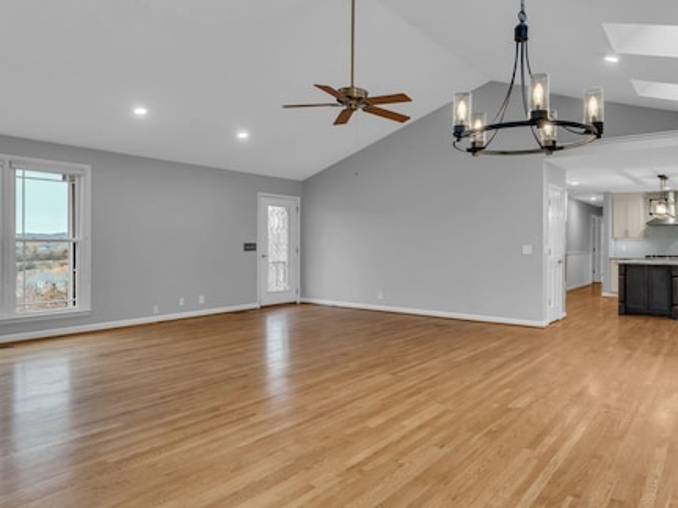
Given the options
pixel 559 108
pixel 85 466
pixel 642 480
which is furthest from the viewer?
pixel 559 108

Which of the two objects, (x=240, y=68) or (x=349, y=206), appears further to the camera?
(x=349, y=206)

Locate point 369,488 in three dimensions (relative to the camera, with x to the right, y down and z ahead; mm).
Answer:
(166, 1177, 2471)

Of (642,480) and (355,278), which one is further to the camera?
(355,278)

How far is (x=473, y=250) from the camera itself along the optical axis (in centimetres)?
739

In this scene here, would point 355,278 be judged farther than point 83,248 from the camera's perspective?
Yes

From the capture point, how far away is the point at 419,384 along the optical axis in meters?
4.19

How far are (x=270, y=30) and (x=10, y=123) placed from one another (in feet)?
11.0

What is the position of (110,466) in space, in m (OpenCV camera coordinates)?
(-1.23, 1.17, 2.90)

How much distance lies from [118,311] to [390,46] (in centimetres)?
528

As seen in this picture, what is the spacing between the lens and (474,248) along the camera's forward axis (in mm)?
7368

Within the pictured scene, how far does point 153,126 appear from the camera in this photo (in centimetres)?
674

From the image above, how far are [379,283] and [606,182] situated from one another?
491 centimetres

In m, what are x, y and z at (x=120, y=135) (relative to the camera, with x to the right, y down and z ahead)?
(-2.86, -1.59, 6.89)

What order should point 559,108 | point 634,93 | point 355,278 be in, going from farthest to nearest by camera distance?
point 355,278 > point 559,108 > point 634,93

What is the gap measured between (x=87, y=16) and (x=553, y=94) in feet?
17.9

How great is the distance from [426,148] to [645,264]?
410 centimetres

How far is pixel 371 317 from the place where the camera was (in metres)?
7.99

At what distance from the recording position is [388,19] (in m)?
5.04

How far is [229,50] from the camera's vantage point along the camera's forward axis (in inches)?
209

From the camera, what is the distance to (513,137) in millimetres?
6970

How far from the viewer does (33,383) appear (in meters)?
4.67

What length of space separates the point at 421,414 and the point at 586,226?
11.7m
